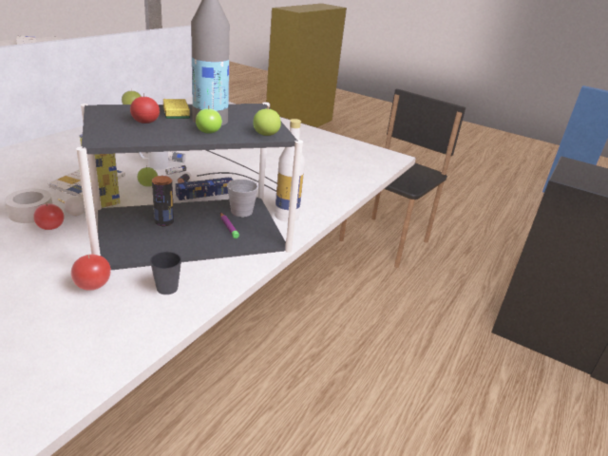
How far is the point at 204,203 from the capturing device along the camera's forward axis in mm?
1513

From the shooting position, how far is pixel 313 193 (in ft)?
5.50

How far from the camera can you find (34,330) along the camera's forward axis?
1.01 metres

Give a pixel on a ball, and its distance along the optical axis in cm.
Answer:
(74, 205), 137.3 cm

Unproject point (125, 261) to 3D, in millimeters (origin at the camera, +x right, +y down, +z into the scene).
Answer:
(-437, 83, 1222)

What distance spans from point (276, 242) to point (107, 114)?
0.54 meters

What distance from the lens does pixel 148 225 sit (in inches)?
54.13

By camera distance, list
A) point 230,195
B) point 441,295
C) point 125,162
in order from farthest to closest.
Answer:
point 441,295 → point 125,162 → point 230,195

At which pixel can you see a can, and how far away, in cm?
[162,200], 133.4 cm

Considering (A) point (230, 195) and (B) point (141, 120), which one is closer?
(B) point (141, 120)

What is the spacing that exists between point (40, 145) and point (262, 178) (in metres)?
0.87

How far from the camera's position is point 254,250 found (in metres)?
1.32

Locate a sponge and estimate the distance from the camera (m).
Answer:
(176, 108), 1.243 m

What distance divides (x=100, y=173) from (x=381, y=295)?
5.221 ft

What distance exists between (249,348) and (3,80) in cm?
136.4

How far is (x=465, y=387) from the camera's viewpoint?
207.9cm

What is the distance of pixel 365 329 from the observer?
2.33 m

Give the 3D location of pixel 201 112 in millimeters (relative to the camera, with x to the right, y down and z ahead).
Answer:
(-237, -268, 1155)

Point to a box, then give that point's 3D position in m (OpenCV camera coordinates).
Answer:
[201,188], at (-0.319, -0.123, 1.558)

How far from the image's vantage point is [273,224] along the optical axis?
4.740ft

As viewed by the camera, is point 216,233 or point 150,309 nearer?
point 150,309
